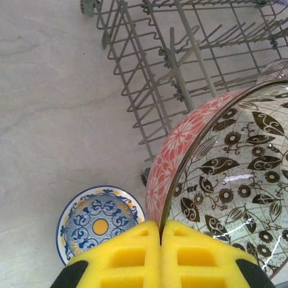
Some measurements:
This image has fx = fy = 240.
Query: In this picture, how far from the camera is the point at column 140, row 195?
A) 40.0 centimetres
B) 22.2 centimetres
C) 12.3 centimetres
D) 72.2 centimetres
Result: A)
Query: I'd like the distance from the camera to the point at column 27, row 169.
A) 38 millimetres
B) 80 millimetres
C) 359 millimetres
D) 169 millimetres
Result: C)
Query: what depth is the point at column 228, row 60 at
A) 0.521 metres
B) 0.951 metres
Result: A)
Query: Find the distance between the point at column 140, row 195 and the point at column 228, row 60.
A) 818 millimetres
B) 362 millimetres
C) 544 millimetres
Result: B)
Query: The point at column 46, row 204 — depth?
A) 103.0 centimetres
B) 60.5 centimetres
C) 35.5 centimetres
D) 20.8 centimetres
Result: C)
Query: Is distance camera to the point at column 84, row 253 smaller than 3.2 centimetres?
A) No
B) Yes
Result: A)
